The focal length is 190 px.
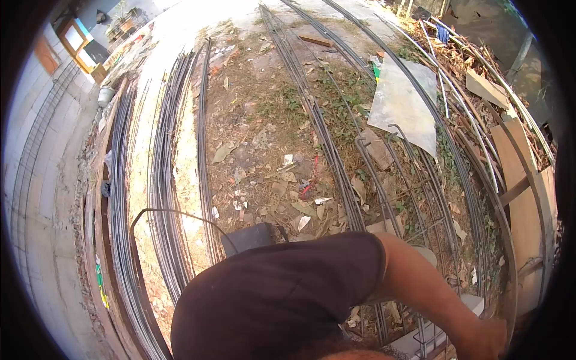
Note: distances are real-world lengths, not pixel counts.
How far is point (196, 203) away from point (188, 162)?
0.845ft

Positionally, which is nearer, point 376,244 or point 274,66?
point 376,244

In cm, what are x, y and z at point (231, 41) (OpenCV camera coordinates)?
(-49.4, -119.9, 125.3)

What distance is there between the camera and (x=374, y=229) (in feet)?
2.25

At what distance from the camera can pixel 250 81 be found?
1.04 metres

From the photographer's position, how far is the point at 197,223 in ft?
2.76

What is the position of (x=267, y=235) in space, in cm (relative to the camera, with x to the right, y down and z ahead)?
(-7.4, 21.9, 66.5)

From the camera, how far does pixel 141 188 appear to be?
0.94m

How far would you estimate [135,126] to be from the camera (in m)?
1.14

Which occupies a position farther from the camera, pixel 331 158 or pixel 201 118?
pixel 201 118

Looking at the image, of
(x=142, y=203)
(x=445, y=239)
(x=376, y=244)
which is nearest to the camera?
(x=376, y=244)

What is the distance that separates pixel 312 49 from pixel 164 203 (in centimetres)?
137.6

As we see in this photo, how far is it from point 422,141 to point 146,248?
1678 millimetres

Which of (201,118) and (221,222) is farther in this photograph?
(201,118)

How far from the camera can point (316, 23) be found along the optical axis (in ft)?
3.94

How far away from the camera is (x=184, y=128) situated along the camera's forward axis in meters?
1.04

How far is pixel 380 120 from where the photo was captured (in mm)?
824

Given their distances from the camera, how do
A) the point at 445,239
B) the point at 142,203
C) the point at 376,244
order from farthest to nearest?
the point at 142,203 > the point at 445,239 > the point at 376,244

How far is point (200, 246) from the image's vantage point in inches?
31.87

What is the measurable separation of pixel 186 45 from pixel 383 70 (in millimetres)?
2000

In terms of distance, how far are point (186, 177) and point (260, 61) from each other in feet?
2.98

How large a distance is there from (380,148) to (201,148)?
926 mm

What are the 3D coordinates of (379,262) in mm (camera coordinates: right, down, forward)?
(126, 116, 212)
